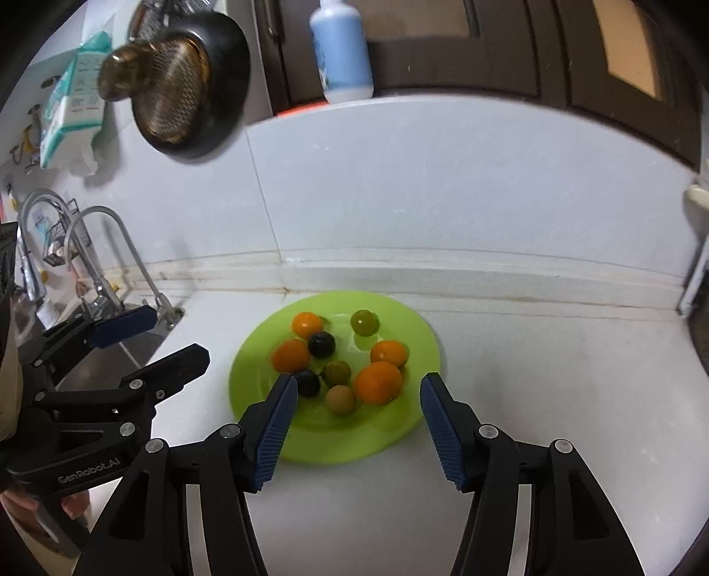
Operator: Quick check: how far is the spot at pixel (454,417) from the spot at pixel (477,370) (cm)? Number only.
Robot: 19.1
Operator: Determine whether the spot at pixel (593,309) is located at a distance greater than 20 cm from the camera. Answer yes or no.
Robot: yes
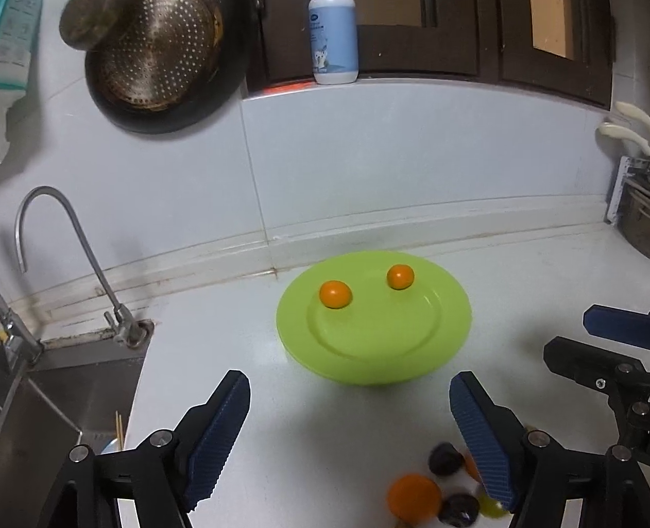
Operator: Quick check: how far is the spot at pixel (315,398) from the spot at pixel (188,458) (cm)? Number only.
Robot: 22.7
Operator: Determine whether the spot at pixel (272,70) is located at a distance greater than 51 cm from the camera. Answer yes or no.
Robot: no
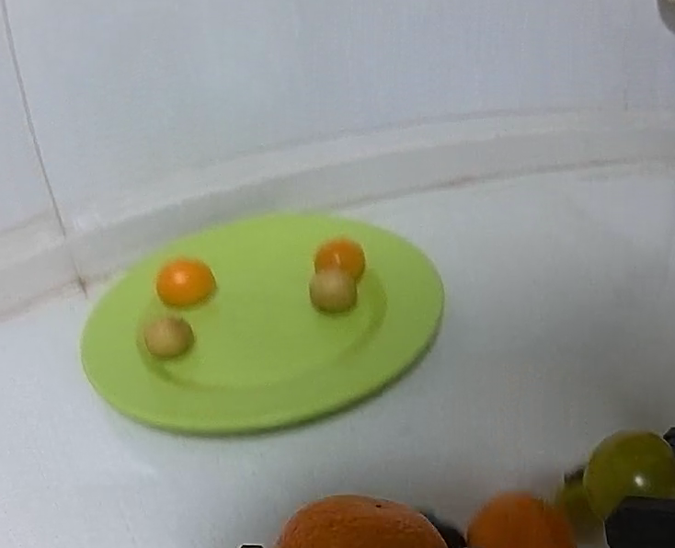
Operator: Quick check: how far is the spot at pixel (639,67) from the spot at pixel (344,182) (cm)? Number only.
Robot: 37.7
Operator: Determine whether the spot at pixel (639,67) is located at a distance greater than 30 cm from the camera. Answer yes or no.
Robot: yes
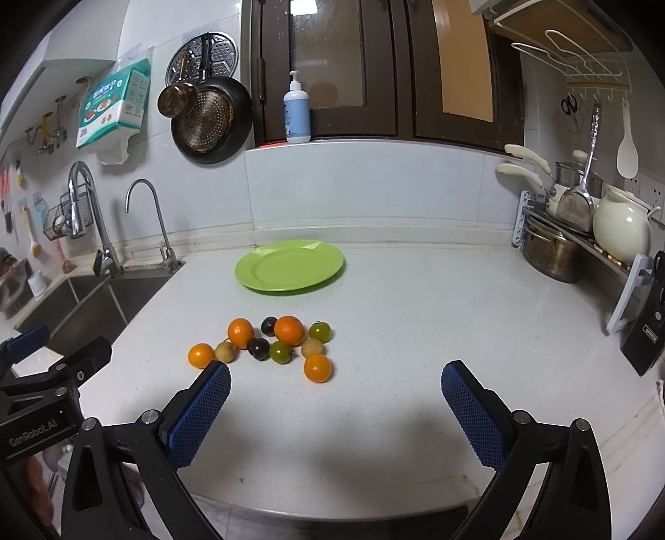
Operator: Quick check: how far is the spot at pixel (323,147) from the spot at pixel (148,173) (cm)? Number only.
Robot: 49.7
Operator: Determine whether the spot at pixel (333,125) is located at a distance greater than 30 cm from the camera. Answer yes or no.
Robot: yes
